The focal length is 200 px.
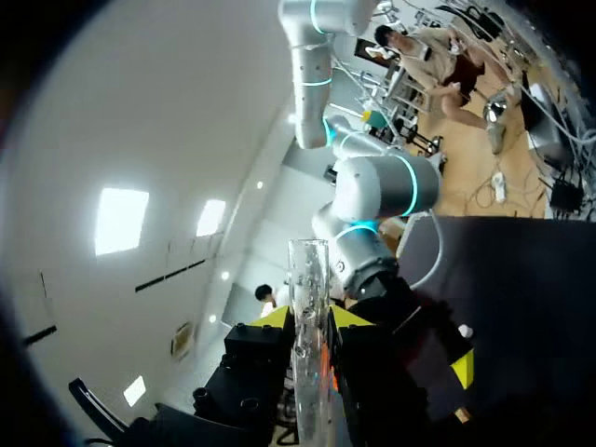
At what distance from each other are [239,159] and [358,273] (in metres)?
3.345

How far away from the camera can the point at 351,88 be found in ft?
13.701

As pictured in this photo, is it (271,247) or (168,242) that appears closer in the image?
(168,242)

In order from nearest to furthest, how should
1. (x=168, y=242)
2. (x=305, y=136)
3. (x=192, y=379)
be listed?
(x=305, y=136) → (x=168, y=242) → (x=192, y=379)

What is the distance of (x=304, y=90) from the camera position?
1.370 feet

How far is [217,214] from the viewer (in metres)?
3.090

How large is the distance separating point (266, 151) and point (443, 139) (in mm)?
3281

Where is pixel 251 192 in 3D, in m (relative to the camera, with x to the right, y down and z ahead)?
(-1.210, -0.882, 4.092)

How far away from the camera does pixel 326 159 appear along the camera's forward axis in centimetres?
520.9

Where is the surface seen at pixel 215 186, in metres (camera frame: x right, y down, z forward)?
(-1.399, -0.704, 2.711)

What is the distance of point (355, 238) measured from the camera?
0.301 m

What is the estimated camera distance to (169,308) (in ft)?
8.002

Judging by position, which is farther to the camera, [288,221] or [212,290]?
[288,221]

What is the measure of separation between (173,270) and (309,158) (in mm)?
4343

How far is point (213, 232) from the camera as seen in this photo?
10.489 ft

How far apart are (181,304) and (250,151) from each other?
9.973 ft

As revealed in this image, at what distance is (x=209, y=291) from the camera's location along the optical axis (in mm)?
3852

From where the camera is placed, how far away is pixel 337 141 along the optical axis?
490 mm

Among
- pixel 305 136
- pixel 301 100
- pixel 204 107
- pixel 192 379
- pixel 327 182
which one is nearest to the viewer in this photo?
pixel 301 100

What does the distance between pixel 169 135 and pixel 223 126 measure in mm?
939

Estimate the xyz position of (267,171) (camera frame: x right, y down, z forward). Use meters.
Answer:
(-0.951, -1.449, 4.453)

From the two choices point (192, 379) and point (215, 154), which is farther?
point (192, 379)

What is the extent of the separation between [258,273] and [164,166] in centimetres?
424.1
